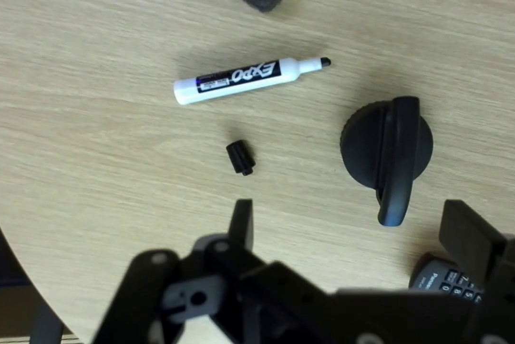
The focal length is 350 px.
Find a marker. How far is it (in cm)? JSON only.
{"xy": [231, 81], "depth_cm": 25.5}
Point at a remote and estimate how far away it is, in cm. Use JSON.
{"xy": [437, 275], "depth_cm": 29.7}
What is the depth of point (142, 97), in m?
0.28
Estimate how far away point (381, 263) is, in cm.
32.6
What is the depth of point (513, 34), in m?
0.25
